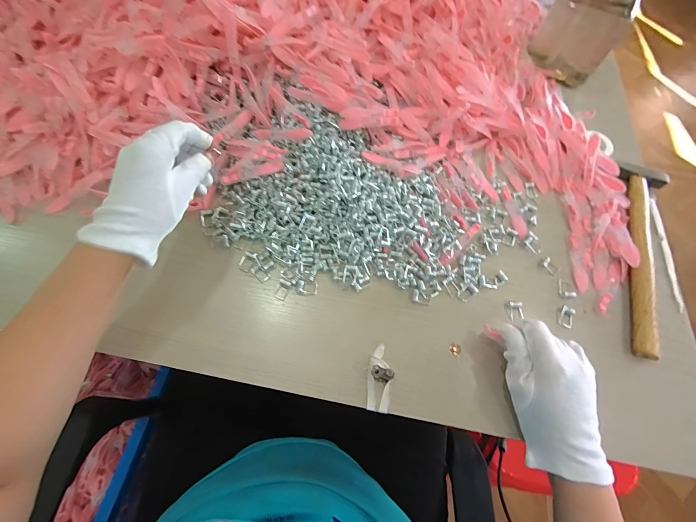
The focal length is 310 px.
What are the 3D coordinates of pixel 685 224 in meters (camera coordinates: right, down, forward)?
(1.523, -0.163, 1.402)

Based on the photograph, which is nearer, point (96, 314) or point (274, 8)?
point (96, 314)

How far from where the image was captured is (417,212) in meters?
0.386

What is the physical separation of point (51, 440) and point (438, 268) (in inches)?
15.61

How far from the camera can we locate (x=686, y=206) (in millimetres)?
1403

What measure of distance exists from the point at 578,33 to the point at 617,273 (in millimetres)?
395

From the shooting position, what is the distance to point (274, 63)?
414mm

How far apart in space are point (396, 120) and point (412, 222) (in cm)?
14.4

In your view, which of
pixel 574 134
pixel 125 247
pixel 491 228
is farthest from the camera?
pixel 574 134

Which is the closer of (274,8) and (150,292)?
(150,292)

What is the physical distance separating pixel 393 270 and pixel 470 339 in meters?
0.112

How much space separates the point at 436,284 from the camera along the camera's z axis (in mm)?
358

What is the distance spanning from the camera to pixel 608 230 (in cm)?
38.8

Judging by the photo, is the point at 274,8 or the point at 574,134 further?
the point at 574,134

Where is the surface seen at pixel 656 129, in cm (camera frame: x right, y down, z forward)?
(156.1, -66.7, 157.5)

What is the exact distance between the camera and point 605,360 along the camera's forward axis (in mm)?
339

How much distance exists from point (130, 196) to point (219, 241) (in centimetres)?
11.3

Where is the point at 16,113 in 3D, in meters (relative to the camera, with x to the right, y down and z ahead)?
(-0.415, -0.184, 0.389)

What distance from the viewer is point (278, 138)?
0.407 metres

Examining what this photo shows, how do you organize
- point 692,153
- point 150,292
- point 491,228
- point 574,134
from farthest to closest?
point 692,153 → point 574,134 → point 491,228 → point 150,292

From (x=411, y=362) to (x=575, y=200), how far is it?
1.025 ft

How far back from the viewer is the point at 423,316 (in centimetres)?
34.8

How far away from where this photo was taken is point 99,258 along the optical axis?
0.827ft
